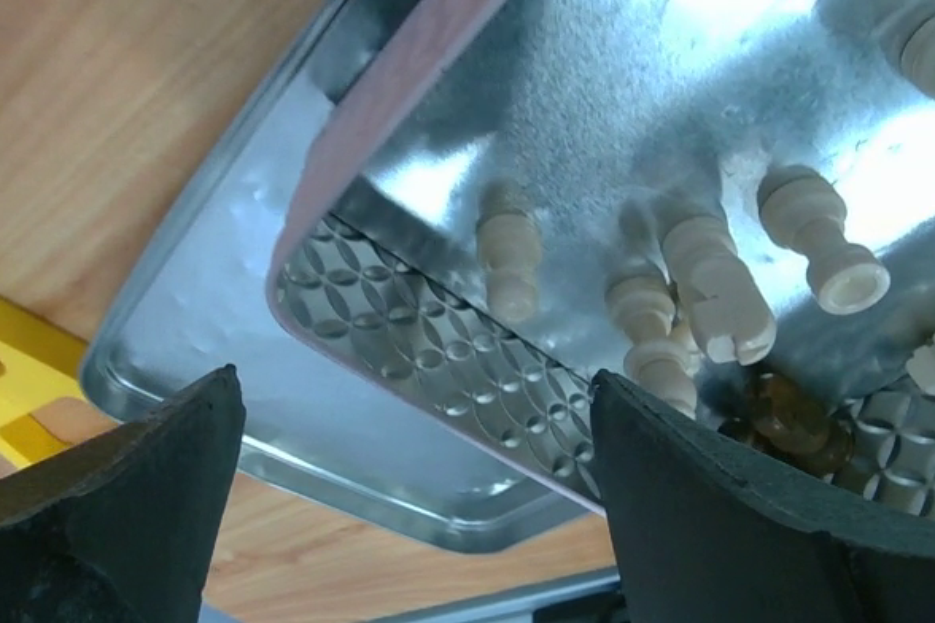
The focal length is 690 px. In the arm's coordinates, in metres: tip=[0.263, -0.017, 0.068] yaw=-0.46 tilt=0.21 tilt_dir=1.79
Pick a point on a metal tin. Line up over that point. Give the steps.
Metal tin: pixel (342, 445)
Going straight down, the gripper lands at: (422, 347)
Gap right in the picture ≈ -0.036 m
Gap up in the picture ≈ -0.112 m
Picture right, in the arm's axes = (cos(yaw), sin(yaw)) = (cos(-0.46), sin(-0.46)) = (0.896, -0.444)
Picture up, in the arm's axes = (-sin(yaw), cos(yaw)) = (0.444, 0.896)
Move = gap right · picture right + gap up · picture up = -0.036 · (0.896, -0.444) + (-0.112) · (0.444, 0.896) = (-0.082, -0.084) m
Target = tip + move = (0.263, -0.017) + (-0.082, -0.084) = (0.181, -0.101) m
Distance to move = √((-0.082)² + (-0.084)²) = 0.117 m
Lined up before the move (within 0.02 m)? 0.117 ≥ 0.02, so no
